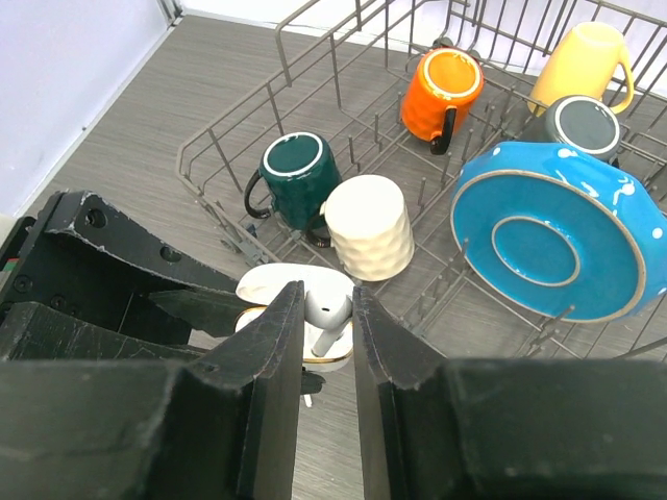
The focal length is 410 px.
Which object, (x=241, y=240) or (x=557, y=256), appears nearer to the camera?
(x=557, y=256)

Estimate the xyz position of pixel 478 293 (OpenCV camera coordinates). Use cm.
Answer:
(17.2, 5.2, 48.6)

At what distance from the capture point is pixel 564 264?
1.134 feet

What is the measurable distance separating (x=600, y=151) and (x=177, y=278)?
43.7 cm

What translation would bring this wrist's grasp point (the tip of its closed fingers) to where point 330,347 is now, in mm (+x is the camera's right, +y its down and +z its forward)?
(1, 22, 17)

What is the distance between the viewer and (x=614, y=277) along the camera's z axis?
12.49 inches

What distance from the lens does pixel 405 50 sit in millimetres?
673

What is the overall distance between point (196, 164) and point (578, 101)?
19.88 inches

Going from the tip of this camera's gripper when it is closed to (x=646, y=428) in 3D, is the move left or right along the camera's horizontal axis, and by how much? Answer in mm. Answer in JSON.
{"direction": "right", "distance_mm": 27}

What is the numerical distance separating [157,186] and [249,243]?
0.782ft

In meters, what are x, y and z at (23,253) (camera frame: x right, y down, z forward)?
(-0.109, 0.001, 0.141)

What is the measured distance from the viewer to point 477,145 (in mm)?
563

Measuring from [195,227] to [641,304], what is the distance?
506mm

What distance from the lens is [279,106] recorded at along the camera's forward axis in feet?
2.141

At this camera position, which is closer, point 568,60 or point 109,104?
point 568,60

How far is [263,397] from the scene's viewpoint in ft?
0.240

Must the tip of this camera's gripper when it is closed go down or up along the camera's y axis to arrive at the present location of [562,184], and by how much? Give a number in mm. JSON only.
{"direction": "up", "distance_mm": 65}

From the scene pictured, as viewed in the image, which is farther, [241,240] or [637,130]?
[637,130]

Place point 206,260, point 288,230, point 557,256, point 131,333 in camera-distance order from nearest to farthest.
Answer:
1. point 131,333
2. point 557,256
3. point 288,230
4. point 206,260

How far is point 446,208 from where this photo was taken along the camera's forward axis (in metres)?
0.526

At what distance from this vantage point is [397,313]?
0.483m

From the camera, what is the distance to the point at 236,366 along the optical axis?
0.258ft

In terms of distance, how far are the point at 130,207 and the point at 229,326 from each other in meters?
0.464

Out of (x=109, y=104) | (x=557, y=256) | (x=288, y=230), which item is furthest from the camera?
(x=109, y=104)

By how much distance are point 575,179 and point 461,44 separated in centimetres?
44.3

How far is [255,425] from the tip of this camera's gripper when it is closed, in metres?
0.083

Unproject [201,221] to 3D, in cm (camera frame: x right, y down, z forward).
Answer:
(-18.6, -3.9, 56.7)
